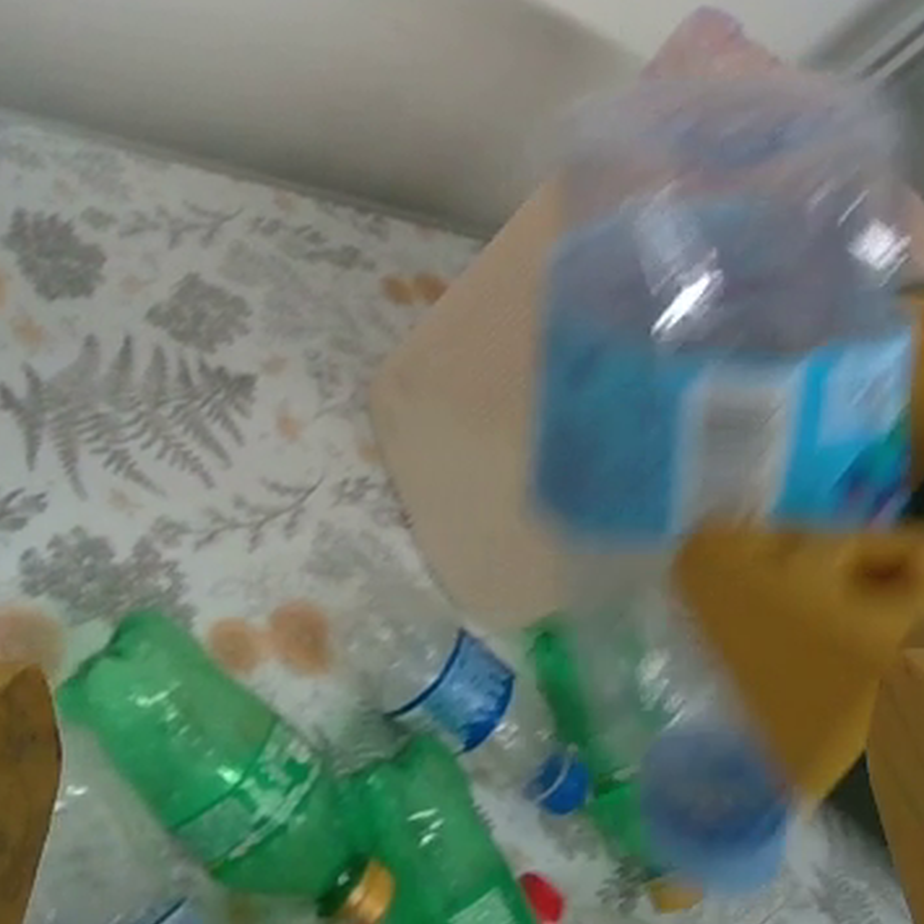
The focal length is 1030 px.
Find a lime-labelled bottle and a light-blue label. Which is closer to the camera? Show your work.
Lime-labelled bottle: pixel (230, 779), depth ~ 39.6 cm
Light-blue label: pixel (462, 704), depth ~ 49.9 cm
Compare the depths: 39.6 < 49.9
Closer to the camera: lime-labelled bottle
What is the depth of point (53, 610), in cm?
44.8
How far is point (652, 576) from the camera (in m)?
0.16
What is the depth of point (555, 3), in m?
0.75
